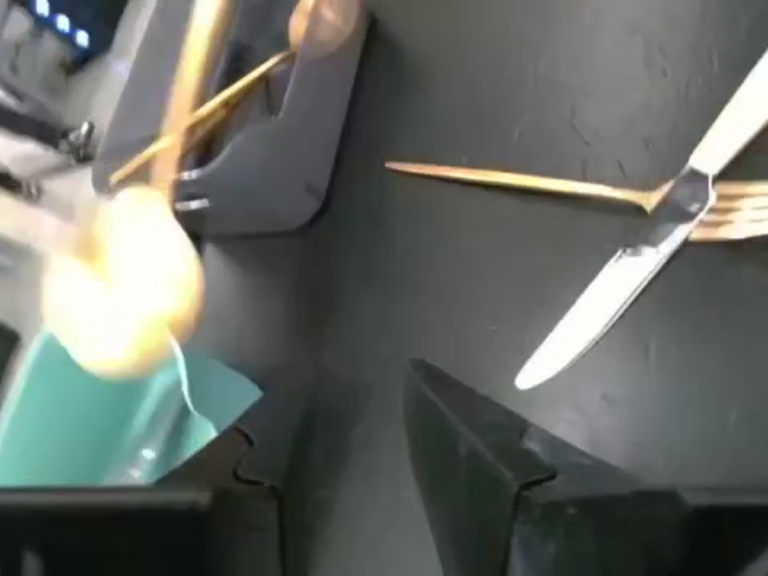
How far does the hand need to go straight ahead to be even with the thin gold-coloured metal utensil at x=765, y=207?
[1] 2.3 centimeters [2] 4.5 centimeters [3] 8.6 centimeters
Answer: [3]
In this picture, how far from the camera is the teal bin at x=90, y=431?
[1] 65.8 centimeters [2] 31.8 centimeters [3] 15.4 centimeters
Answer: [2]
The teal bin, relative to the gripper: left side or right side?
[1] left [2] right
Answer: [1]
Report the horizontal and vertical correction that brings the gripper in line with the thin gold-coloured metal utensil at x=765, y=207.
[1] left by 15.1 centimeters, up by 2.2 centimeters [2] left by 15.1 centimeters, down by 2.2 centimeters [3] right by 15.1 centimeters, down by 2.2 centimeters [4] right by 15.1 centimeters, up by 2.2 centimeters
Answer: [4]
